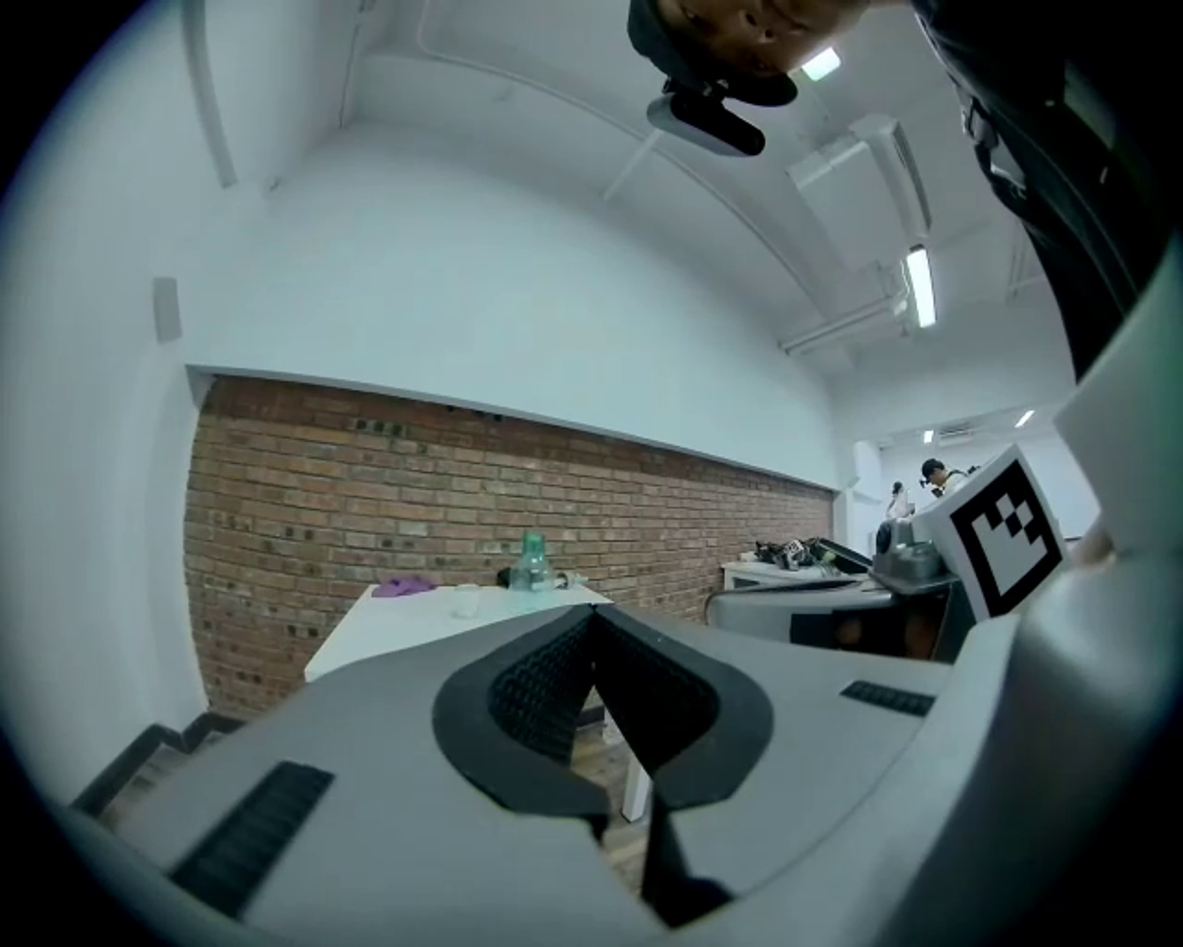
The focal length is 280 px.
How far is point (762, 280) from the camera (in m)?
2.074
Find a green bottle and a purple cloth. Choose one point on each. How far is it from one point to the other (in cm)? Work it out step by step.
Green bottle: at (531, 574), depth ≈ 74.9 cm
Purple cloth: at (396, 587), depth ≈ 78.5 cm
Difference across the image ≈ 49.3 cm
Depth difference = 78.5 - 74.9 = 3.6 cm
Distance = √(difference across the image² + depth difference²) = √(49.3² + 3.6²) = 49.4 cm
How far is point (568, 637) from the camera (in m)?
0.089
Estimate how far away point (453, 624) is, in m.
0.636
